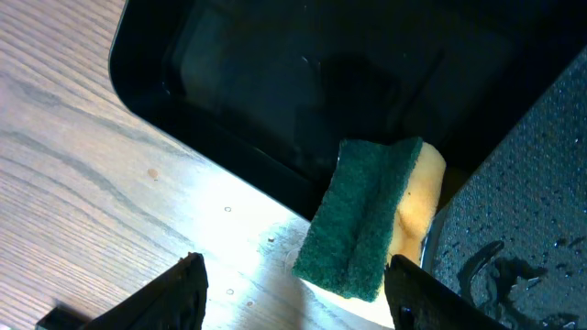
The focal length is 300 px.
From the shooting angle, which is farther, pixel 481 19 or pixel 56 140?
pixel 56 140

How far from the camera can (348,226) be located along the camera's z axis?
0.15 metres

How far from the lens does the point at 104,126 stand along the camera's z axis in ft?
0.70

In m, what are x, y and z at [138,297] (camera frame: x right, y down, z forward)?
(-0.035, 0.029, 0.065)

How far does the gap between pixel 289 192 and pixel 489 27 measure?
144 mm

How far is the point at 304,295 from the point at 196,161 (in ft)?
0.43

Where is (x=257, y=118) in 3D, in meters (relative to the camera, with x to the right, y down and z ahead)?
(-0.025, -0.031, 0.194)

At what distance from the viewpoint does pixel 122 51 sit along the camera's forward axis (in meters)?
0.16

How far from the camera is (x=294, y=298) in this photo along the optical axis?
0.23 m

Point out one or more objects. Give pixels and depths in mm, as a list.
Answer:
- wet round tray (531, 202): 182 mm

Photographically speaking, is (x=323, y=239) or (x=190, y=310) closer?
(x=190, y=310)

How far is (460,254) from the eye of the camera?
0.20 meters

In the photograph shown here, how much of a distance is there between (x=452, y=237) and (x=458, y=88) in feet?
0.32

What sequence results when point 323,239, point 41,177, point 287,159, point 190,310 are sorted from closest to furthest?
point 190,310 → point 323,239 → point 287,159 → point 41,177

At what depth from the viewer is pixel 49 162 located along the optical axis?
0.23 m

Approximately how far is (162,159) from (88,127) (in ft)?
0.20

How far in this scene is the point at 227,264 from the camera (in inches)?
9.17

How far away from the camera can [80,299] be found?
0.885ft
